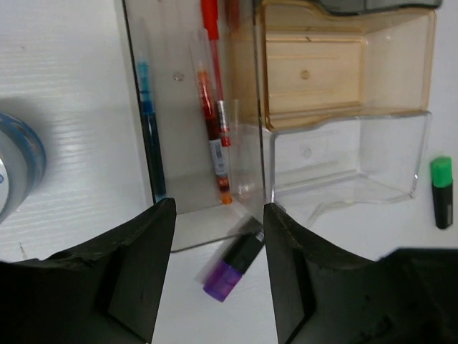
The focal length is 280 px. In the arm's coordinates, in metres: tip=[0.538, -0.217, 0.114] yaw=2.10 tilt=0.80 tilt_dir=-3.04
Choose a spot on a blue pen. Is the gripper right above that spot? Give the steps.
Blue pen: at (151, 129)
Going straight down, the gripper lands at: (177, 176)
Gap right in the picture ≈ -0.021 m
Gap up in the picture ≈ 0.039 m
Picture right, in the arm's axes = (cos(yaw), sin(yaw)) = (cos(2.10), sin(2.10)) = (-0.505, 0.863)
Picture up, in the arm's axes = (-sin(yaw), cos(yaw)) = (-0.863, -0.505)
Move = gap right × picture right + gap up × picture up = -0.021 × (-0.505, 0.863) + 0.039 × (-0.863, -0.505) = (-0.023, -0.038) m
Goal = tip + move = (0.538, -0.217) + (-0.023, -0.038) = (0.515, -0.255) m
Distance to move = √((-0.023)² + (-0.038)²) = 0.044 m
Lined up (within 0.02 m)? 0.044 ≥ 0.02, so no
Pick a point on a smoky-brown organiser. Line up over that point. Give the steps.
Smoky-brown organiser: at (343, 79)
Going straight down, the gripper lands at: (177, 176)
Gap right in the picture ≈ 0.168 m
Gap up in the picture ≈ 0.089 m
Picture right, in the arm's axes = (cos(yaw), sin(yaw)) = (cos(2.10), sin(2.10)) = (-0.505, 0.863)
Picture up, in the arm's axes = (-sin(yaw), cos(yaw)) = (-0.863, -0.505)
Move = gap right × picture right + gap up × picture up = 0.168 × (-0.505, 0.863) + 0.089 × (-0.863, -0.505) = (-0.162, 0.100) m
Goal = tip + move = (0.538, -0.217) + (-0.162, 0.100) = (0.376, -0.117) m
Distance to move = √((-0.162)² + 0.100²) = 0.190 m
Lined up to begin with (within 0.02 m)? 0.190 ≥ 0.02, so no
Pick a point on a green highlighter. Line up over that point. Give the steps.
Green highlighter: at (441, 192)
Going straight down, the gripper lands at: (177, 176)
Gap right in the picture ≈ 0.343 m
Gap up in the picture ≈ -0.041 m
Picture right, in the arm's axes = (cos(yaw), sin(yaw)) = (cos(2.10), sin(2.10)) = (-0.505, 0.863)
Picture up, in the arm's axes = (-sin(yaw), cos(yaw)) = (-0.863, -0.505)
Move = gap right × picture right + gap up × picture up = 0.343 × (-0.505, 0.863) + (-0.041) × (-0.863, -0.505) = (-0.138, 0.317) m
Goal = tip + move = (0.538, -0.217) + (-0.138, 0.317) = (0.400, 0.100) m
Distance to move = √((-0.138)² + 0.317²) = 0.346 m
Lined up to begin with (within 0.02 m)? 0.346 ≥ 0.02, so no
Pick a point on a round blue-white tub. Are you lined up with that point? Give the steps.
Round blue-white tub: at (14, 168)
Going straight down, the gripper lands at: (177, 176)
Gap right in the picture ≈ -0.095 m
Gap up in the picture ≈ 0.021 m
Picture right, in the arm's axes = (cos(yaw), sin(yaw)) = (cos(2.10), sin(2.10)) = (-0.505, 0.863)
Picture up, in the arm's axes = (-sin(yaw), cos(yaw)) = (-0.863, -0.505)
Move = gap right × picture right + gap up × picture up = -0.095 × (-0.505, 0.863) + 0.021 × (-0.863, -0.505) = (0.030, -0.093) m
Goal = tip + move = (0.538, -0.217) + (0.030, -0.093) = (0.568, -0.310) m
Distance to move = √(0.030² + (-0.093)²) = 0.098 m
Lined up (within 0.02 m)? 0.098 ≥ 0.02, so no
